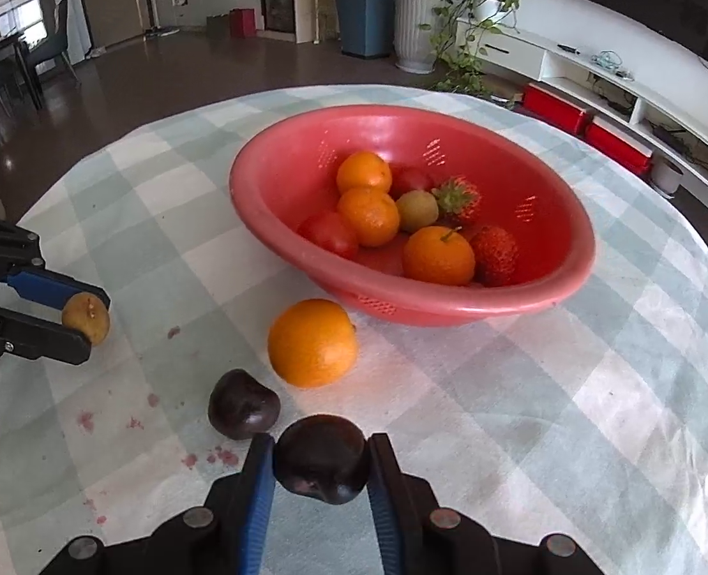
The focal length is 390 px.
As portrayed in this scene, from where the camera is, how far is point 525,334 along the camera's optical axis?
20.1cm

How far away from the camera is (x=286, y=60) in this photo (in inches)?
89.44

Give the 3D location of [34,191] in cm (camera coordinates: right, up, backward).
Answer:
(-143.4, 51.7, -132.5)

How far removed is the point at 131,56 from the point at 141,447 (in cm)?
438.2

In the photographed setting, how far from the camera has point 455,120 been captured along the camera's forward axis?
26.1 cm

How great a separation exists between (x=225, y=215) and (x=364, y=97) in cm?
25.8

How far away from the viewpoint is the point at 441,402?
170mm

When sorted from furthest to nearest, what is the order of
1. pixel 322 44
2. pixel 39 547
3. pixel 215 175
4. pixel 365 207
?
pixel 322 44
pixel 215 175
pixel 365 207
pixel 39 547

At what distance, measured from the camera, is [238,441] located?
0.152 m

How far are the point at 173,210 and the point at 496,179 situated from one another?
8.99 inches

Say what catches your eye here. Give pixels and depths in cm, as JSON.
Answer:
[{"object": "dark plum", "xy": [321, 460], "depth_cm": 10.2}]

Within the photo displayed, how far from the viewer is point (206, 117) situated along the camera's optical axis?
380mm

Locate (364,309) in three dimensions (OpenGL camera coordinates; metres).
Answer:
(0.005, -0.010, -0.182)

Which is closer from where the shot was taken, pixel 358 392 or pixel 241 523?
pixel 241 523

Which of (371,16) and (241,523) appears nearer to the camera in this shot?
(241,523)

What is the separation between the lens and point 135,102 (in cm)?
193.6

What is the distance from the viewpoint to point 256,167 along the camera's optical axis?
0.196 metres

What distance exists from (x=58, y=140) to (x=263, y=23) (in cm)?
202.7
